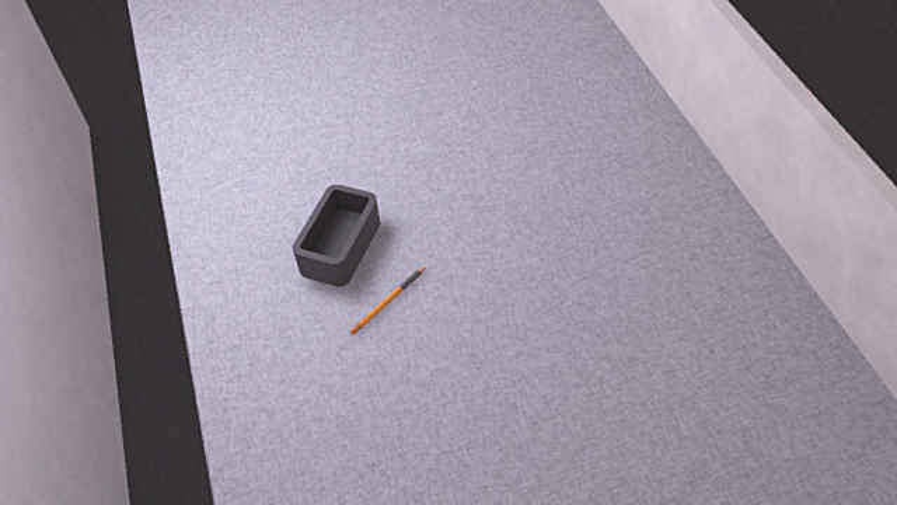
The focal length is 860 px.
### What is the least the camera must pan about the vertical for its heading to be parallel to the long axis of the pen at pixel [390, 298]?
About 45 deg

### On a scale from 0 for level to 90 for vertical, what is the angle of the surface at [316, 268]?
About 90 deg

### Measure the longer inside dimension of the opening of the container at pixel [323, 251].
About 10.4 centimeters

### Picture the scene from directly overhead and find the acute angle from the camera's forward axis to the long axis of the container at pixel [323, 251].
About 23 deg

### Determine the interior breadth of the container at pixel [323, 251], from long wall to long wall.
About 5.2 centimeters

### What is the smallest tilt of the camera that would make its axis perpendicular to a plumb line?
About 52 deg

